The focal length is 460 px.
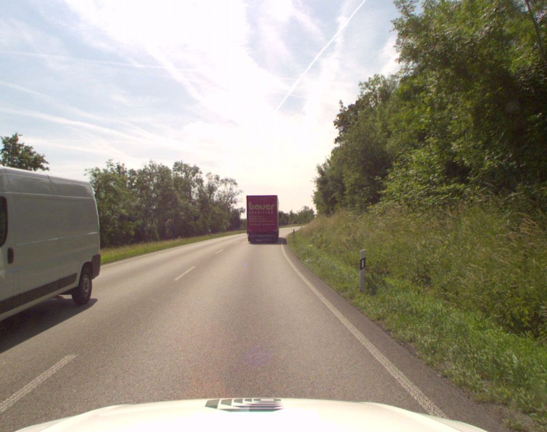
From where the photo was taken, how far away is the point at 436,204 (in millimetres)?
14730

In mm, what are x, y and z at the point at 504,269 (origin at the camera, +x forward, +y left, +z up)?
(8295, -3881, -913)

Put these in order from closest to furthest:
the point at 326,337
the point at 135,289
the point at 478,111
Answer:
the point at 326,337
the point at 135,289
the point at 478,111

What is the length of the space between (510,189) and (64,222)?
11180 millimetres

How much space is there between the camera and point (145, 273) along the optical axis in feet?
48.6

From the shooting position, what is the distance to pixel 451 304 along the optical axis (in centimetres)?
866

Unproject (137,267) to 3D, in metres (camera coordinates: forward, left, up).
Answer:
(17.56, 5.38, -1.97)

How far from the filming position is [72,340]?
20.1 feet

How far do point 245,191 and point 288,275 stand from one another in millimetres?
24139

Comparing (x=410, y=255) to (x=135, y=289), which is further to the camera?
(x=410, y=255)

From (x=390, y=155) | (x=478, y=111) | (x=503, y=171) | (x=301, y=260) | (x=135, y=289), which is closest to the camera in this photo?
(x=135, y=289)

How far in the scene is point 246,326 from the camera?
6.95m

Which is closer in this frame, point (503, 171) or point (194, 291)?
point (194, 291)

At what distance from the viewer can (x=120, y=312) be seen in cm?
814

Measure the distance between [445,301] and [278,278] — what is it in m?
5.36

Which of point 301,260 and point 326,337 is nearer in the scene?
point 326,337

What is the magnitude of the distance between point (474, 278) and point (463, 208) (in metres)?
5.43

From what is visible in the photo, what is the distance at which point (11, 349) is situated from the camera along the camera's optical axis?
18.4ft

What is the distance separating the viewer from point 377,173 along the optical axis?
28232mm

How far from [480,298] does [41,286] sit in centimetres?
703

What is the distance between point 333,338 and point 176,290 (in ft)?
18.1

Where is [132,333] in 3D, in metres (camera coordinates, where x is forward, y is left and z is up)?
(6.49, 2.07, -1.67)

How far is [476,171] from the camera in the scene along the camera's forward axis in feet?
49.8
